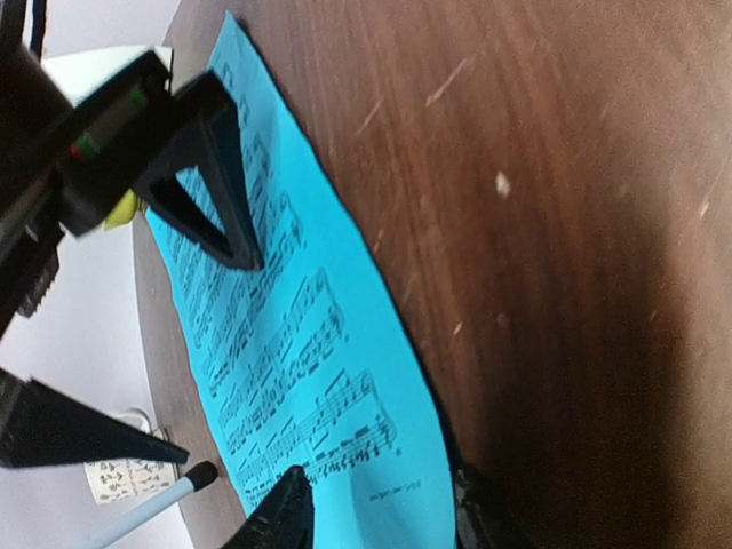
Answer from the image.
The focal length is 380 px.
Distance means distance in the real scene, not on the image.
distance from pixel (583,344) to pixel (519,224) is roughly 3 centimeters
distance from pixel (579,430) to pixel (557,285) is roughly 3 centimeters
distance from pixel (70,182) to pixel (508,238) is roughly 10 centimeters
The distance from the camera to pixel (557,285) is 7 centimeters.
